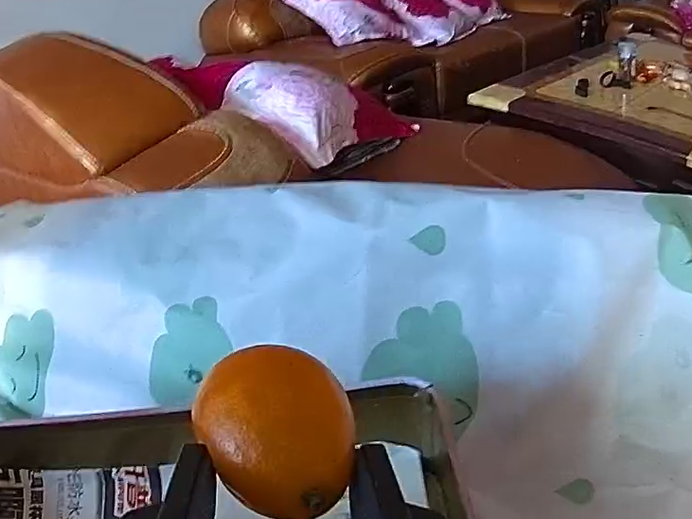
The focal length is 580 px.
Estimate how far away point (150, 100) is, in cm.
106.5
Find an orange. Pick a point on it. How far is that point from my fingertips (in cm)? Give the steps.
Where the fingertips would meet: pixel (282, 472), depth ≈ 12.9 cm
Orange: pixel (273, 430), depth ≈ 11.0 cm
Ahead = object depth - fingertip depth = 11.0 - 12.9 = -1.9 cm
Right of the fingertips ≈ -0.2 cm
Down from the fingertips ≈ -1.4 cm
Straight-line distance = √(ahead² + right² + down²) = √((-1.9)² + (-0.2)² + (-1.4)²) = 2.4 cm
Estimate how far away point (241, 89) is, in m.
1.241
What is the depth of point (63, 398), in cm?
25.7
